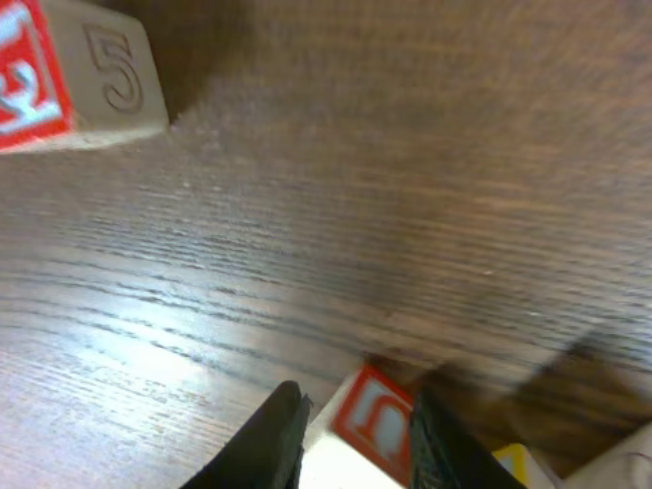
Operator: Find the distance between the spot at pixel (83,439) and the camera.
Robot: 17.7 cm
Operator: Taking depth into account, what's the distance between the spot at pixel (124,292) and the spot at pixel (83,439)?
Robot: 7.2 cm
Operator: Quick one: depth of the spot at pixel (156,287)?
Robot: 14.4 cm
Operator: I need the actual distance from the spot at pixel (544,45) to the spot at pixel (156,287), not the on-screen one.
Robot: 12.6 cm
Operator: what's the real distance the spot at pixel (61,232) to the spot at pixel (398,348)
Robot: 11.8 cm
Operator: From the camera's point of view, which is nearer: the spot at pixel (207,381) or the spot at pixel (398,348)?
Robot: the spot at pixel (398,348)
